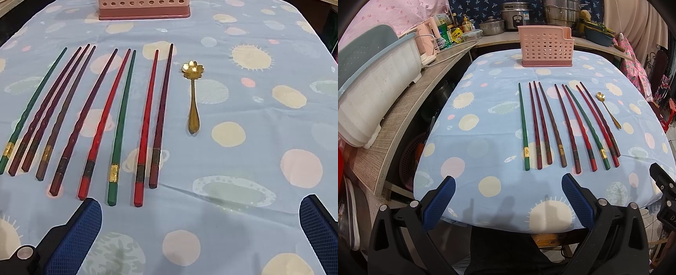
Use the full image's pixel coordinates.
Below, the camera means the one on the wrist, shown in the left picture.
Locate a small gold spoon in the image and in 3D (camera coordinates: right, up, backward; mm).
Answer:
(193, 96), at (29, 49, -290)

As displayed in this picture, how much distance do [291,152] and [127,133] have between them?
174 mm

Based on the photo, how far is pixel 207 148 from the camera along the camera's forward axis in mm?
241

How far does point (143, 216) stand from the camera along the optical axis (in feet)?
0.653

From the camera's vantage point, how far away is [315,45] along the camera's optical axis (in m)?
0.379

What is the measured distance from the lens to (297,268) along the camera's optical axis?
0.158 metres

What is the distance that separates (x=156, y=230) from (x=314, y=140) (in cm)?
19.5

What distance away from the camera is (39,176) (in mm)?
223

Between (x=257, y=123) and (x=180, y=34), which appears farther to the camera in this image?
(x=180, y=34)

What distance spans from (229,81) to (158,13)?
0.232 metres

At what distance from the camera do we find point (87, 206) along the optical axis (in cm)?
10.2

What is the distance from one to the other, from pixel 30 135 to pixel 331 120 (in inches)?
14.60

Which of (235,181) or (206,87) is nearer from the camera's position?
(235,181)

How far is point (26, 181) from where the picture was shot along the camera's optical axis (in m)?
0.221

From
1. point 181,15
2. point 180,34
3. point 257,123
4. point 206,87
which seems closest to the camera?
point 257,123

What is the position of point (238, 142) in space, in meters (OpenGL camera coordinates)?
(0.071, -0.006, -0.243)

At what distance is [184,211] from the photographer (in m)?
0.201

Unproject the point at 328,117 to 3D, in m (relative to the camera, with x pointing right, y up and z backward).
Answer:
(0.200, 0.025, -0.262)
